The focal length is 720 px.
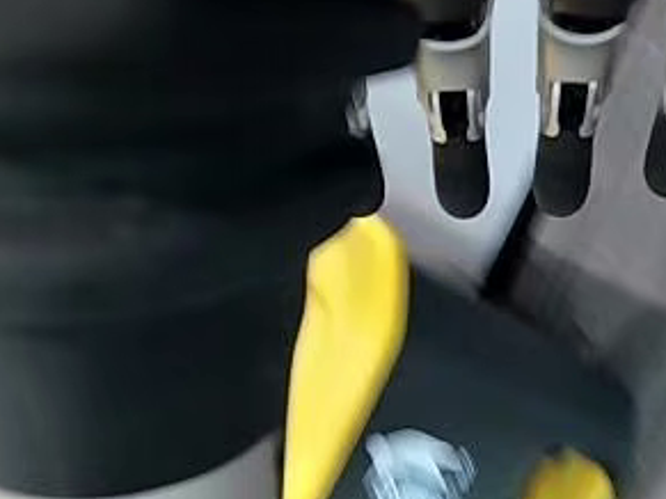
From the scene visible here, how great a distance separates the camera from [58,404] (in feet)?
0.216

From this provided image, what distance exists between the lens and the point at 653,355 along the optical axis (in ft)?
2.228

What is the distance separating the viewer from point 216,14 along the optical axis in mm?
54

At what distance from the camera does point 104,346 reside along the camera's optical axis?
64 mm

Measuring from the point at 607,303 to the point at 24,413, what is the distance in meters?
0.754

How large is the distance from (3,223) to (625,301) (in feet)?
2.469

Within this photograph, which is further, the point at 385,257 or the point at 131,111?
the point at 385,257

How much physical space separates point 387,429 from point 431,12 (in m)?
0.399

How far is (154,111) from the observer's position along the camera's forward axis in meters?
0.056

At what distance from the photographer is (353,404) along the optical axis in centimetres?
48.2

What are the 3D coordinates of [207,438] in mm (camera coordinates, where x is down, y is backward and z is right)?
(19, -71, -12)

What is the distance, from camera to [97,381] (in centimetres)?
6.5

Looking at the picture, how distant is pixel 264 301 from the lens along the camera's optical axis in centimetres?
6.7

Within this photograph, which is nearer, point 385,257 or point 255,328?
point 255,328

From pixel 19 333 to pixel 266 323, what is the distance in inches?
0.80

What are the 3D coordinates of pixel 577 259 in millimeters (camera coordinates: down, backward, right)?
(10, -801, 282)

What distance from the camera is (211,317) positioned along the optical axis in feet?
0.213

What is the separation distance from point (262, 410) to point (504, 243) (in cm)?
86.3

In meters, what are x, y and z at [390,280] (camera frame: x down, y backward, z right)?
(0.022, -0.505, 0.041)

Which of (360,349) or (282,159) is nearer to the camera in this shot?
(282,159)
